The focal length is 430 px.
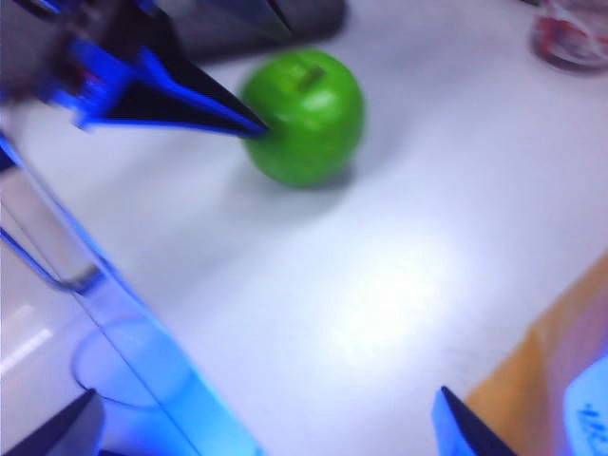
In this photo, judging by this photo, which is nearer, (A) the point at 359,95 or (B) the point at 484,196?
(A) the point at 359,95

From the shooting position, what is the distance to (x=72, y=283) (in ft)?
3.556

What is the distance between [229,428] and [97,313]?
993 millimetres

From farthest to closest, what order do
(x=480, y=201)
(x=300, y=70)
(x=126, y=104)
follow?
(x=480, y=201) > (x=300, y=70) > (x=126, y=104)

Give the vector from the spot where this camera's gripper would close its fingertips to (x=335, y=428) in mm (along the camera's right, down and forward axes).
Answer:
(22, 64, 122)

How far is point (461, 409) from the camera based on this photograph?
0.284 ft

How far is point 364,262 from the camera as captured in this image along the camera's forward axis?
26.6 centimetres

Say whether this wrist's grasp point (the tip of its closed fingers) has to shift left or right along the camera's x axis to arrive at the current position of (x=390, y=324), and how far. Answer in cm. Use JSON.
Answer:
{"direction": "right", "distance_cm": 5.5}

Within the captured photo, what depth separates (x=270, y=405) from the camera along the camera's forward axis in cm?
22.5

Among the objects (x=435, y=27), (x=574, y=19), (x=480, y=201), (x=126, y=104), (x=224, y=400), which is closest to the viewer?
(x=126, y=104)

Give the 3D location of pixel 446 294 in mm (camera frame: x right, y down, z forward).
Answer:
(80, 40, 253)

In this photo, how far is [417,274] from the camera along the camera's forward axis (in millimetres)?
260

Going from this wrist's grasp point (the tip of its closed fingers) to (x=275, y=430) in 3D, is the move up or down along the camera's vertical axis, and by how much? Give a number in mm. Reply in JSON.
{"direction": "down", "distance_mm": 66}

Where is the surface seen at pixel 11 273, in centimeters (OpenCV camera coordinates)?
(-78.7, 12.3, 114.7)

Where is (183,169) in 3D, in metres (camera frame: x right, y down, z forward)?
(-0.090, -0.041, 0.311)

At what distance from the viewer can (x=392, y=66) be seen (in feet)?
1.182

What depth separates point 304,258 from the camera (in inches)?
10.60

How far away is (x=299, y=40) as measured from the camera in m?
0.374

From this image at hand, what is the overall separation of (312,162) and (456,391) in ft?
0.485

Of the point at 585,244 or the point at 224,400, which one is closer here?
the point at 224,400

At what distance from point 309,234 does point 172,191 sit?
0.102m

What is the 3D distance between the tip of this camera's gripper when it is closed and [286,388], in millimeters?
142

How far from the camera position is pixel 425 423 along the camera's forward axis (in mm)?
218

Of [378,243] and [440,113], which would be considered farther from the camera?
[440,113]

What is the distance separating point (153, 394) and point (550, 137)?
955mm

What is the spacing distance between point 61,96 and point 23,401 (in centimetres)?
108.7

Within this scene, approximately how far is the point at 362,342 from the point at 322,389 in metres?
0.034
